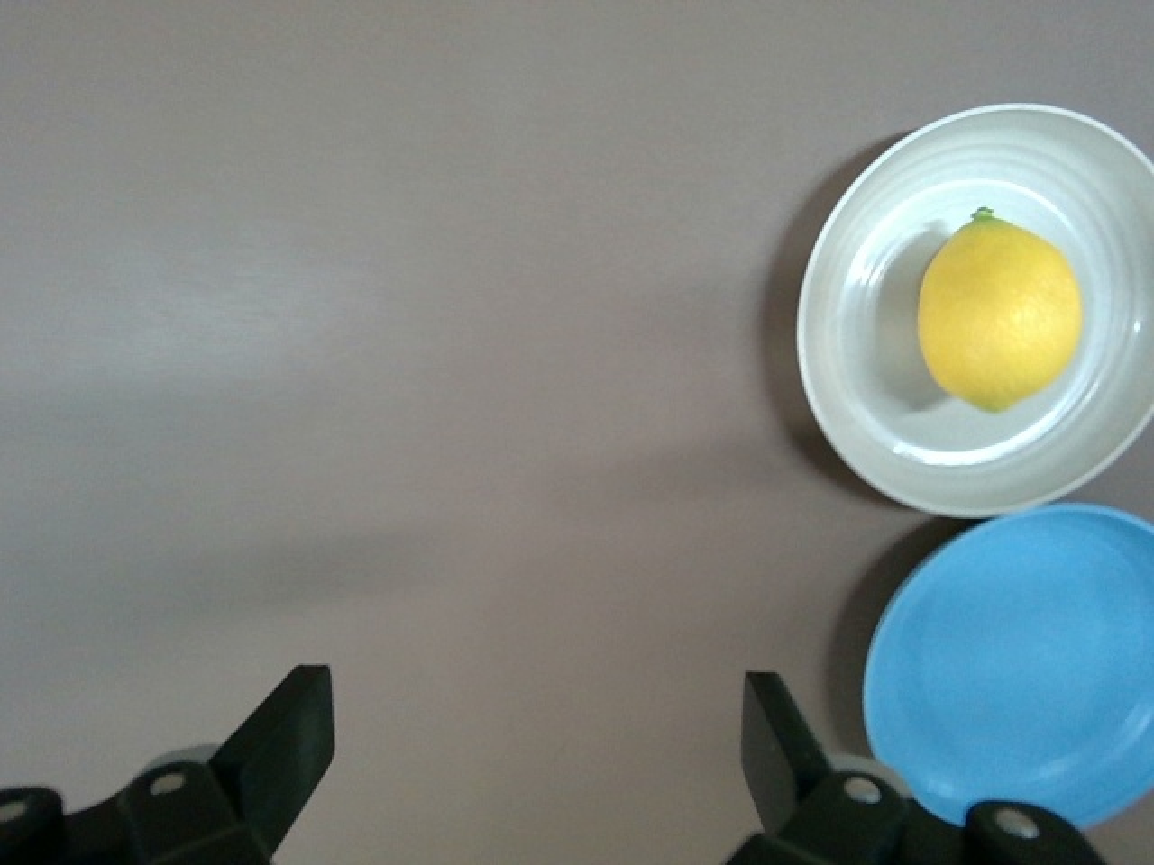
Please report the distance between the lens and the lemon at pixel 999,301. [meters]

0.296 m

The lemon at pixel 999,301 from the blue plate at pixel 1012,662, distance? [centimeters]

21.9 cm

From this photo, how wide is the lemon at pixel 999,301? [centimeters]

7.0 cm

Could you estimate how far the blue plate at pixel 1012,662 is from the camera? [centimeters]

39.3 cm

